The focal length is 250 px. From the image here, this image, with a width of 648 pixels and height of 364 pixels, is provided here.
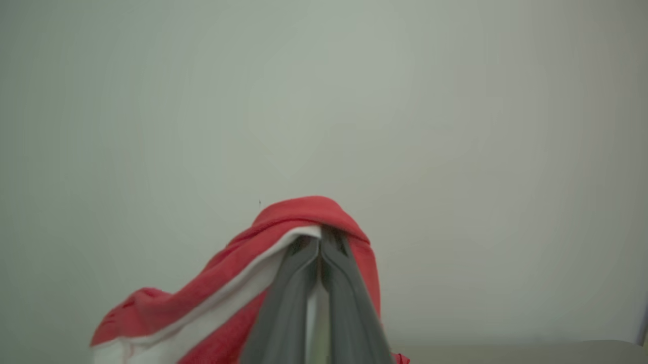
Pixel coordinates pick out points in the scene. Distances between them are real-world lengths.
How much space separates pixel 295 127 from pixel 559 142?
76.1 cm

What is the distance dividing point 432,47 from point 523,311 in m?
0.813

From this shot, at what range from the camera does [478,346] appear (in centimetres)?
66.1

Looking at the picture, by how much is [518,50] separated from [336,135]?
1.795 feet

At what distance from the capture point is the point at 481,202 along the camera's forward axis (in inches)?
26.09

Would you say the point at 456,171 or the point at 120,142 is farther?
the point at 456,171

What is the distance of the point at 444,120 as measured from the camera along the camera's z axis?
0.620 metres

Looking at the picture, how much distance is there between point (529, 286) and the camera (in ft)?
2.373

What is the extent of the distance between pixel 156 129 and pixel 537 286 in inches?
44.39

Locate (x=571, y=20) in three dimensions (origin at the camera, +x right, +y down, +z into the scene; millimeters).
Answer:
(712, -517, 635)

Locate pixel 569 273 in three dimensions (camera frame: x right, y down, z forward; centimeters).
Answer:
(79.7, 22.9, 74.4)

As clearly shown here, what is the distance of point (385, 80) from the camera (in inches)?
23.10

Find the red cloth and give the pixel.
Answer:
[312, 210]

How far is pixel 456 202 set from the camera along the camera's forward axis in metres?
0.652

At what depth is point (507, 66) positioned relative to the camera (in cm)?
62.2

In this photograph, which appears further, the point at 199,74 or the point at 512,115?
the point at 512,115

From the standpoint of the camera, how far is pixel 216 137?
0.550 metres
